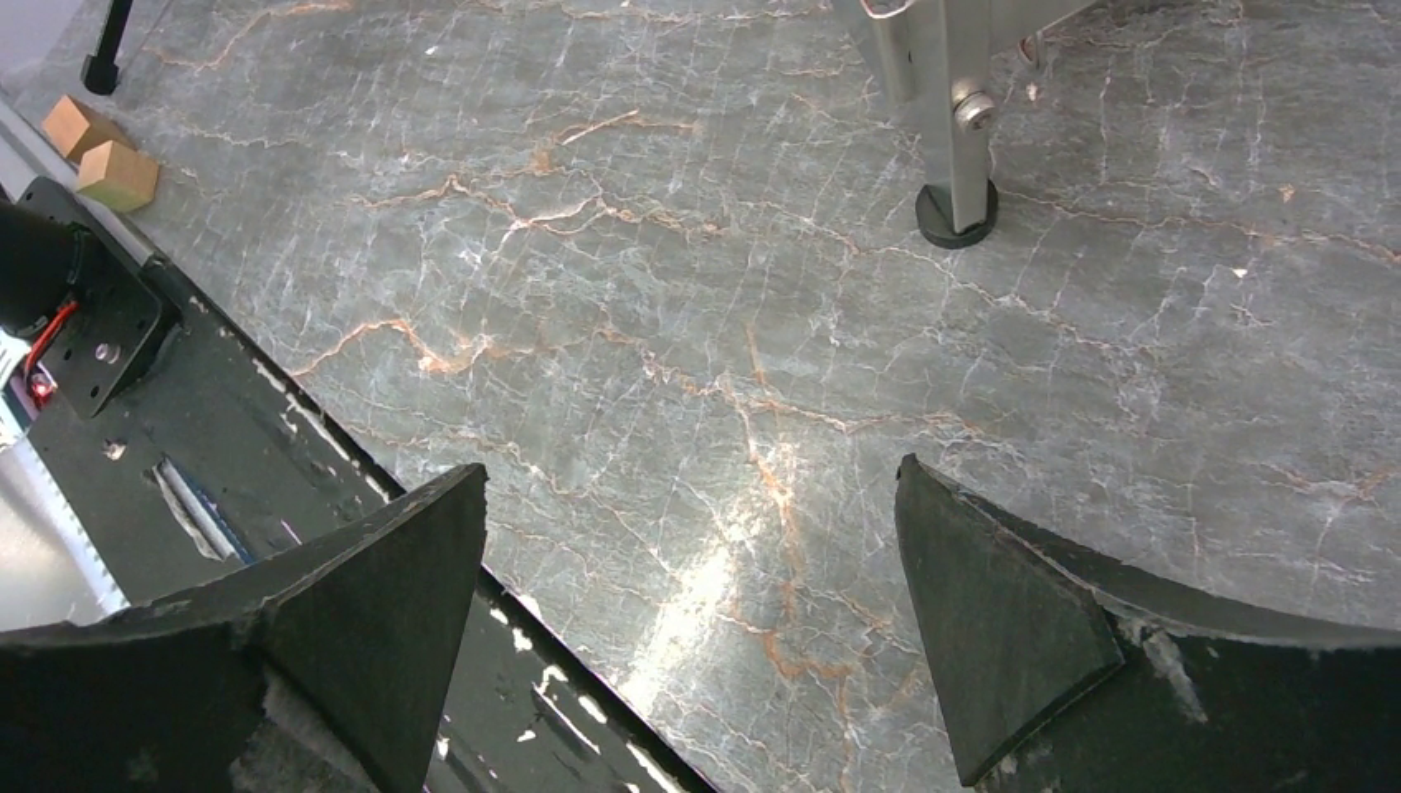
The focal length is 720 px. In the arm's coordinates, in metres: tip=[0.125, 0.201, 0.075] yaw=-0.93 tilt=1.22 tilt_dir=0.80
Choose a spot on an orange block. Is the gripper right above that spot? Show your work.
Orange block: at (119, 172)
Going straight down, the gripper lands at: (782, 521)
Offset right in the image ~ -0.360 m
Offset up in the image ~ 0.203 m
Image right, in the arm's axes = (cos(yaw), sin(yaw)) = (cos(-0.93), sin(-0.93)) = (0.598, -0.802)
Image up, in the arm's axes = (-sin(yaw), cos(yaw)) = (0.802, 0.598)
Move = offset right * image right + offset up * image up = -0.360 * (0.598, -0.802) + 0.203 * (0.802, 0.598) = (-0.052, 0.410) m
Goal = tip + move = (0.125, 0.201) + (-0.052, 0.410) = (0.073, 0.611) m
Distance to move = sqrt((-0.052)**2 + 0.410**2) = 0.413 m
Lined up (within 0.02 m)? 0.413 >= 0.02, so no
